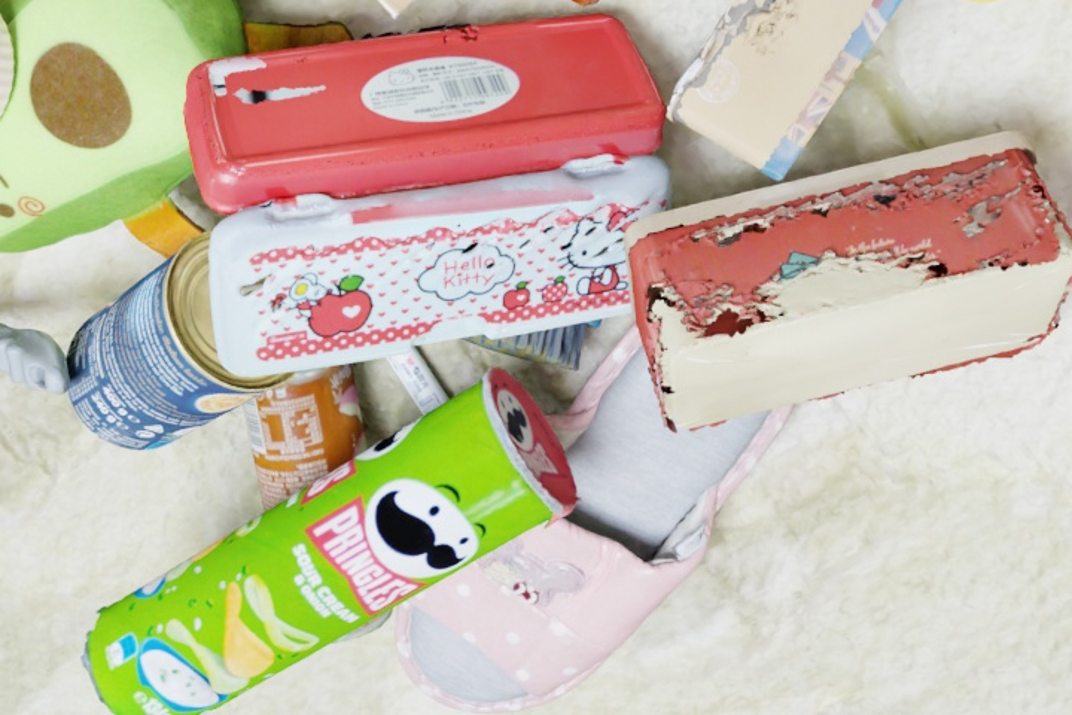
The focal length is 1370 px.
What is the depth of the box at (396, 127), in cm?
58.8
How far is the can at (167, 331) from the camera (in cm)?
63.6
